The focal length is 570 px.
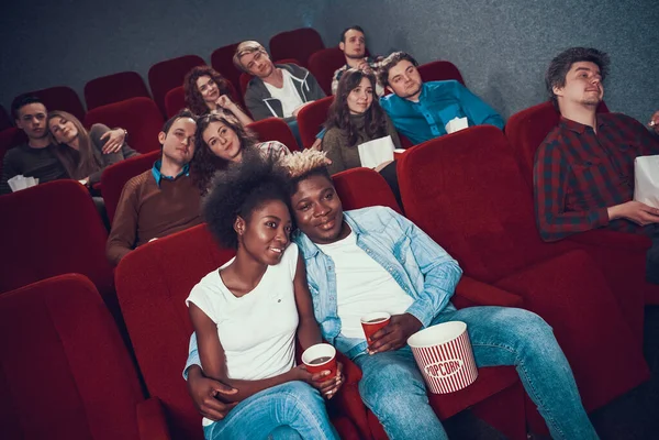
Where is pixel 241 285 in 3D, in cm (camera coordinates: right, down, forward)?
(-22, 16, 142)

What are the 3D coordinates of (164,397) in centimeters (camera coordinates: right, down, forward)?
(-42, 45, 143)

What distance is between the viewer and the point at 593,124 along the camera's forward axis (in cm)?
193

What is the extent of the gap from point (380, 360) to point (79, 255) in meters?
1.35

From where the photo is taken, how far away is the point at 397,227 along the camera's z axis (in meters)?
1.63

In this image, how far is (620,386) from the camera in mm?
1544

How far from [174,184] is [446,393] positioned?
1410mm

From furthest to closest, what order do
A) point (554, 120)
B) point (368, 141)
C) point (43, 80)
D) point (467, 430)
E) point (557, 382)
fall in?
point (43, 80), point (368, 141), point (554, 120), point (467, 430), point (557, 382)

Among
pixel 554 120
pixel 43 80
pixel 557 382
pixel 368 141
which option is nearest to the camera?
pixel 557 382

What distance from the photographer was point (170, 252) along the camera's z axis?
4.98 feet

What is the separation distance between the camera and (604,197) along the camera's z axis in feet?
6.13

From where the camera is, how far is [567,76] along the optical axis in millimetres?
1936

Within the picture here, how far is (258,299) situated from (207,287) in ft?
0.43

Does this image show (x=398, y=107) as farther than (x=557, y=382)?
Yes

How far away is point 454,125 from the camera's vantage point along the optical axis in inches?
102

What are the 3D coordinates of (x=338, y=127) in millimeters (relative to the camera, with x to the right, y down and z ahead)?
(43, -427, 2602)

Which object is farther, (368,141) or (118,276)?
(368,141)

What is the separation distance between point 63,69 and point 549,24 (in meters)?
3.62

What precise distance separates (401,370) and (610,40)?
1.63 metres

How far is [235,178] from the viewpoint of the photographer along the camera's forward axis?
1.49 m

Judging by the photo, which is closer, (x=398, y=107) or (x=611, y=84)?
(x=611, y=84)

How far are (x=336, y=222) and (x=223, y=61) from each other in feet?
10.7

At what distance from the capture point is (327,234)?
1.53 metres
